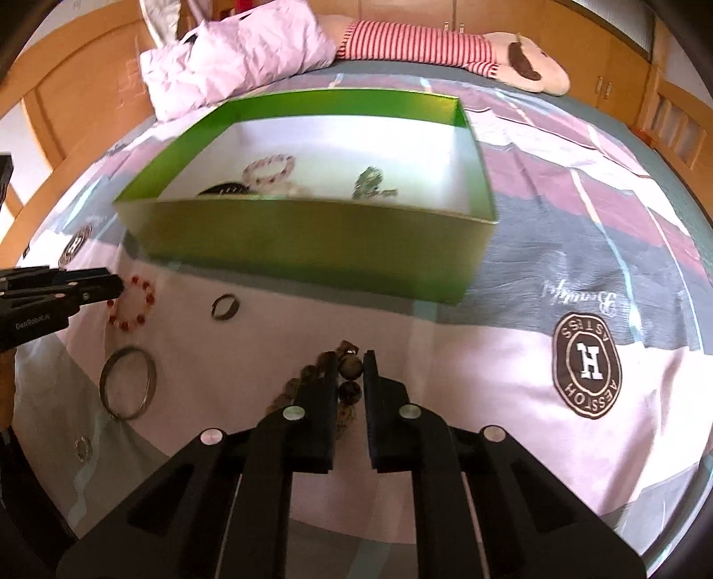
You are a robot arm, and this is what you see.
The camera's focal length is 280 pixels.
Relative to the camera, the green box at (311, 239) sits at a depth of 14.8 cm.
The estimated depth of the surface at (233, 234) from the camera is 15.7 cm.
For the surface at (572, 204) versus the surface at (430, 396), the deeper object is the surface at (572, 204).
Between the surface at (291, 142) and the surface at (383, 305), the one that comes first in depth is the surface at (383, 305).
From the camera's viewpoint, the closer of the surface at (547, 104) and the surface at (291, 132) is the surface at (291, 132).
